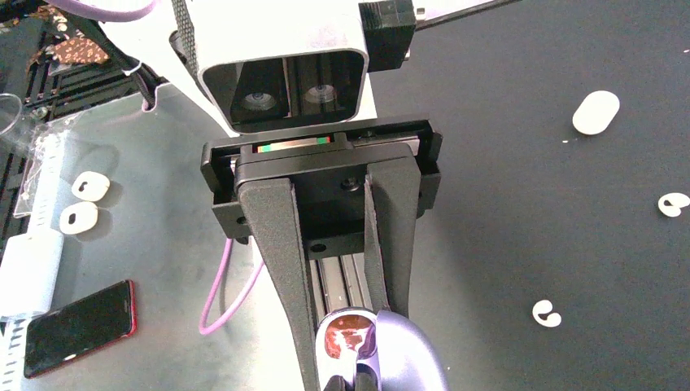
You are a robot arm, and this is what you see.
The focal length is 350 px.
Q1. From the camera's point of view, which is nearer: pixel (x=660, y=288) or the red phone at (x=77, y=326)? Use a full sentence.
A1. Looking at pixel (x=660, y=288) and the red phone at (x=77, y=326), what sits nearer the lens is pixel (x=660, y=288).

Q2. What's the depth of pixel (x=523, y=152) in this frame? Use a full sentence.
A2. The camera's distance to pixel (x=523, y=152) comes out to 47 cm.

Q3. please estimate depth for pixel (x=164, y=147)
Use a full sentence.
A3. By my estimate, pixel (x=164, y=147) is 58 cm from the camera.

Q4. Estimate the camera's range to pixel (x=217, y=162). Use a full sentence.
A4. From where the picture was taken, pixel (x=217, y=162) is about 15 cm away.

